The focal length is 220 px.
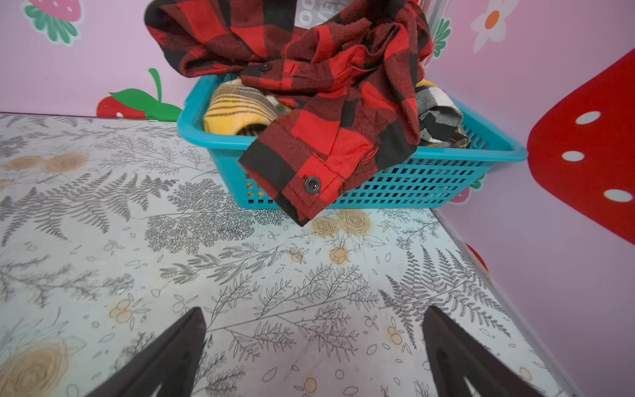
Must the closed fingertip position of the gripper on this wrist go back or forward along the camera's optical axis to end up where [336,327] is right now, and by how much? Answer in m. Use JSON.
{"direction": "forward", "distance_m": 0.093}

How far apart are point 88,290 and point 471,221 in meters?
0.431

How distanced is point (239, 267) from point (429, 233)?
22.7cm

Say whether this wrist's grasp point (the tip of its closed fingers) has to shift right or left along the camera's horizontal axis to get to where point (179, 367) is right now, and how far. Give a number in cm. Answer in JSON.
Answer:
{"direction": "left", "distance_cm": 4.7}

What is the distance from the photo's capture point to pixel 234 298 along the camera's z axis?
193mm

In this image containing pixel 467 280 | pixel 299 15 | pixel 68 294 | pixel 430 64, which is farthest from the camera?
pixel 430 64

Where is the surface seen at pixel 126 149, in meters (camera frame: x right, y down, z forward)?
(-0.262, -0.057, 0.313)

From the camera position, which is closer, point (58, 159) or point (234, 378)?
point (234, 378)

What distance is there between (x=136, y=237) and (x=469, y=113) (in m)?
0.423

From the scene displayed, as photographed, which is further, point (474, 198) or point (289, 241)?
point (474, 198)

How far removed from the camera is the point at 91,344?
0.157 metres

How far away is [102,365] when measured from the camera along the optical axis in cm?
15.0

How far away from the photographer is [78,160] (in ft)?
0.932

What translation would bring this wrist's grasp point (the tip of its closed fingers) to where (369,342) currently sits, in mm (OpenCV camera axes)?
(47, 64, 88)

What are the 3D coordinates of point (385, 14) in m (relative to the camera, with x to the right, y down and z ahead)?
(0.067, -0.157, 0.208)

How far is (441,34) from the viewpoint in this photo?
369 mm

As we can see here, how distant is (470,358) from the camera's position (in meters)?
0.067

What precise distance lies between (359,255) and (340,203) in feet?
0.212

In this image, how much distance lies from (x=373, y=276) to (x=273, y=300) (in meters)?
0.101

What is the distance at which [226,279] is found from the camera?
8.01 inches

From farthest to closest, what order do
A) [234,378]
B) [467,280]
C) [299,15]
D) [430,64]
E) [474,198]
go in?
[430,64], [474,198], [299,15], [467,280], [234,378]

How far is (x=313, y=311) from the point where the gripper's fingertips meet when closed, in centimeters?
11.0

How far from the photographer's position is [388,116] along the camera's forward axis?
17.8cm

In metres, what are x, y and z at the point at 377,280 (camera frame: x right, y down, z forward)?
(0.064, 0.082, 0.224)

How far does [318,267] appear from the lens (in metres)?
0.225

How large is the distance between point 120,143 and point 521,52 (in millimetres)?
527
